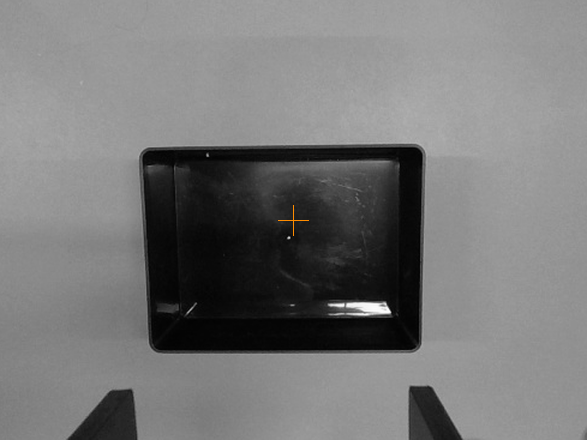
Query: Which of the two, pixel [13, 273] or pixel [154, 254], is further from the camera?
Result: That's pixel [13, 273].
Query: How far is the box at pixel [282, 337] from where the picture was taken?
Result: Looks like 58.0 centimeters.
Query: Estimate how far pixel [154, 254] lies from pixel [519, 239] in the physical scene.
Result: That's roughly 47.3 centimeters.
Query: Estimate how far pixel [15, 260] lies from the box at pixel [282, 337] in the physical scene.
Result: That's roughly 39.7 centimeters.
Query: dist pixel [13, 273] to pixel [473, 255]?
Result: Roughly 64.0 centimeters.
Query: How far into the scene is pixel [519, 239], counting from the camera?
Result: Around 61.4 centimeters.
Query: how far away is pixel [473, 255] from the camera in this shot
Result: That's 62.0 centimeters.
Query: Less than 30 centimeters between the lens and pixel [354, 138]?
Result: No
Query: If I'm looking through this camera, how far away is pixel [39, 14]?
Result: Its depth is about 62.0 centimeters.
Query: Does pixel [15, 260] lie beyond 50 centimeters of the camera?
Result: Yes
